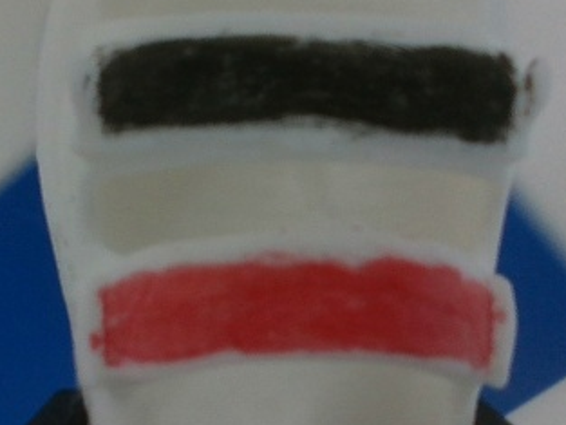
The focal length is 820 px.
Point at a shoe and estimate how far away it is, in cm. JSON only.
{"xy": [281, 239], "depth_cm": 8.2}
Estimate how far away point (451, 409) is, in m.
0.110
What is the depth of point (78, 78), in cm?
8.5
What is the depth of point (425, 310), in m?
0.080
